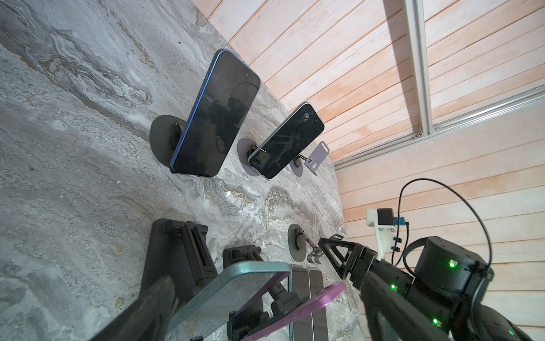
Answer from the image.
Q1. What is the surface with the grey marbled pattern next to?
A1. It is next to a wall of pale wooden planks.

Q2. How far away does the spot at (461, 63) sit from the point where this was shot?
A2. approximately 53.6 centimetres

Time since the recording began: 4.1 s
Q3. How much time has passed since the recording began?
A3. 4.1 s

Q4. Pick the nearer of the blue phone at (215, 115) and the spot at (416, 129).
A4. the blue phone at (215, 115)

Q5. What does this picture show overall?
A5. Several phones propped on stands on a grey marbled surface beside pale wooden planks, with a black robot arm reaching in from the right.

